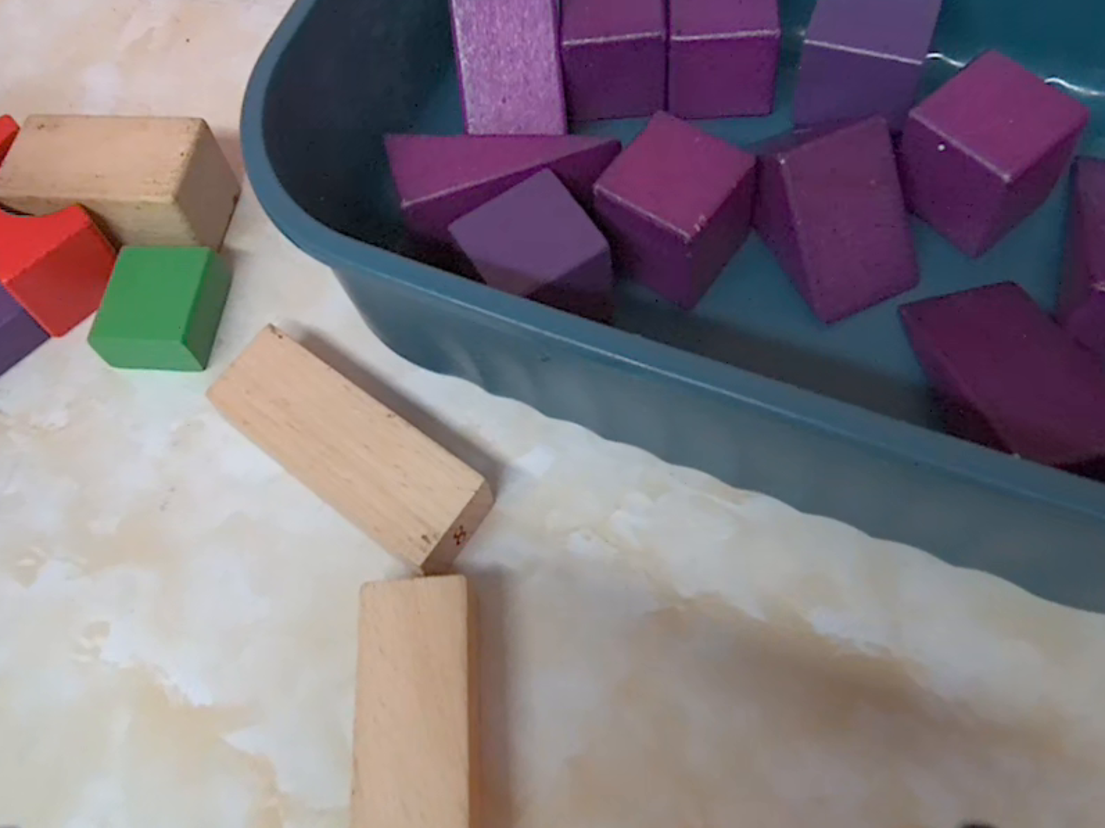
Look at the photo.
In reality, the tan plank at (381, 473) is 2.6 centimetres wide.
